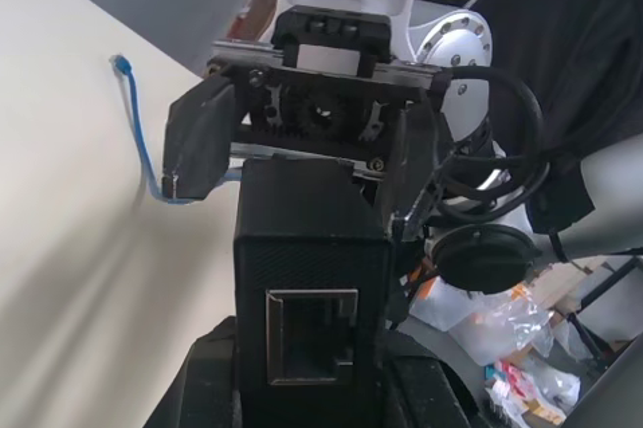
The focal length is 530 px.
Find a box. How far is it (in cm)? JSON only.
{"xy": [309, 370], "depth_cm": 7.3}
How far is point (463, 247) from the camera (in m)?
0.32
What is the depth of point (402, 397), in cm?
7.2
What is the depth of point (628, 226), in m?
0.30
